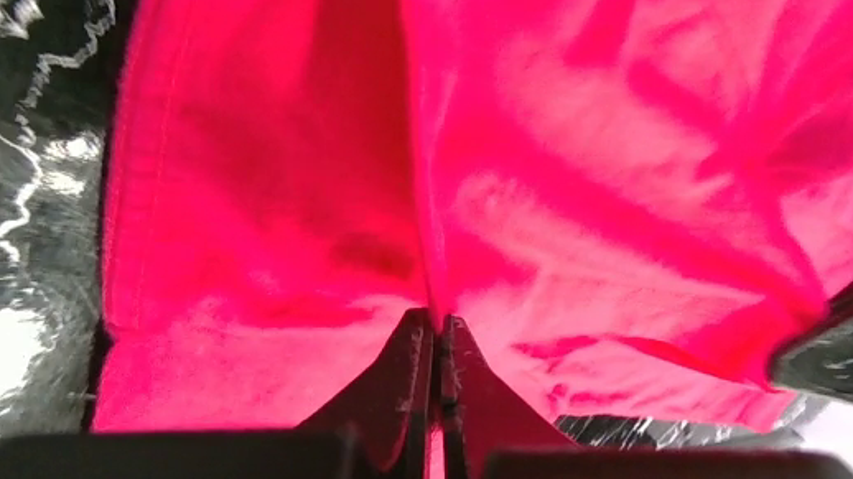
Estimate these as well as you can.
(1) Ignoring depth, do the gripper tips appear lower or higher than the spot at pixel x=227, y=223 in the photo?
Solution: Lower.
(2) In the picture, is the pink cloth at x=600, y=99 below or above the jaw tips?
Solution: Above.
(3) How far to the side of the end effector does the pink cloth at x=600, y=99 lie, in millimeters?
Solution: Right by 46 millimeters.
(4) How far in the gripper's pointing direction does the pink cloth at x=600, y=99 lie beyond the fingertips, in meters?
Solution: 0.072 meters.
